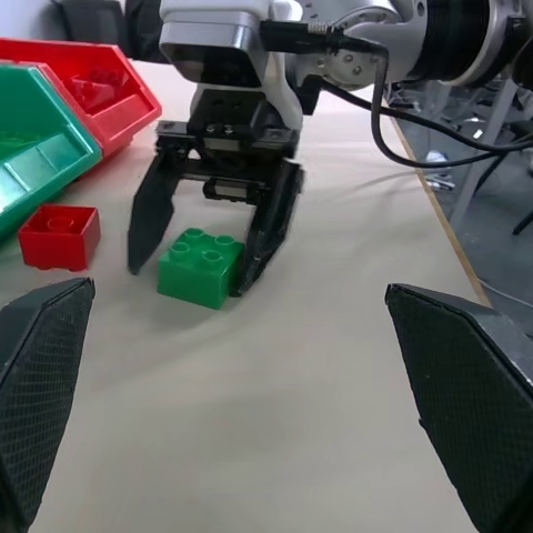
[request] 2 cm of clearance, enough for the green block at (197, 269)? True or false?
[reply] False.
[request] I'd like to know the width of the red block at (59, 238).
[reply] About 4.0 cm.
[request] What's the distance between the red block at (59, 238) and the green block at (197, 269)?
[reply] About 7.1 cm.
